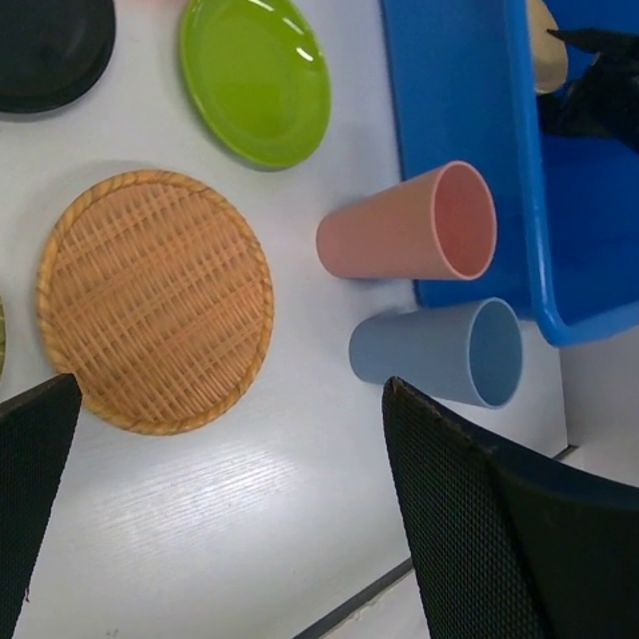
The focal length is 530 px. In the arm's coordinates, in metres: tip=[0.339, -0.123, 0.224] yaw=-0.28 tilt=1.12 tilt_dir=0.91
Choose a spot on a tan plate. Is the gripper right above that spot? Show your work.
Tan plate: at (158, 306)
Where the gripper would land: (27, 378)
Offset right in the image ≈ 0.082 m
Offset up in the image ≈ 0.051 m
Image right, in the arm's axes = (cos(yaw), sin(yaw)) = (cos(-0.28), sin(-0.28)) = (0.961, -0.276)
Image up, in the arm's axes = (-sin(yaw), cos(yaw)) = (0.276, 0.961)
Move = offset right × image right + offset up × image up = 0.082 × (0.961, -0.276) + 0.051 × (0.276, 0.961) = (0.093, 0.026) m
New position = tip + move = (0.339, -0.123) + (0.093, 0.026) = (0.432, -0.097) m
Distance to move = √(0.093² + 0.026²) = 0.097 m
Lined up (within 0.02 m)? 0.097 ≥ 0.02, so no
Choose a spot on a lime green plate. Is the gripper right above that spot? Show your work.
Lime green plate: at (255, 72)
Where the gripper would land: (27, 378)
Offset right in the image ≈ 0.160 m
Offset up in the image ≈ 0.248 m
Image right, in the arm's axes = (cos(yaw), sin(yaw)) = (cos(-0.28), sin(-0.28)) = (0.961, -0.276)
Image up, in the arm's axes = (-sin(yaw), cos(yaw)) = (0.276, 0.961)
Move = offset right × image right + offset up × image up = 0.160 × (0.961, -0.276) + 0.248 × (0.276, 0.961) = (0.222, 0.194) m
New position = tip + move = (0.339, -0.123) + (0.222, 0.194) = (0.561, 0.071) m
Distance to move = √(0.222² + 0.194²) = 0.295 m
Lined up (within 0.02 m)? 0.295 ≥ 0.02, so no
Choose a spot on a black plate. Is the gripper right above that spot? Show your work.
Black plate: at (18, 56)
Where the gripper would land: (27, 378)
Offset right in the image ≈ -0.019 m
Offset up in the image ≈ 0.192 m
Image right, in the arm's axes = (cos(yaw), sin(yaw)) = (cos(-0.28), sin(-0.28)) = (0.961, -0.276)
Image up, in the arm's axes = (-sin(yaw), cos(yaw)) = (0.276, 0.961)
Move = offset right × image right + offset up × image up = -0.019 × (0.961, -0.276) + 0.192 × (0.276, 0.961) = (0.035, 0.190) m
New position = tip + move = (0.339, -0.123) + (0.035, 0.190) = (0.374, 0.067) m
Distance to move = √(0.035² + 0.190²) = 0.193 m
Lined up (within 0.02 m)? 0.193 ≥ 0.02, so no
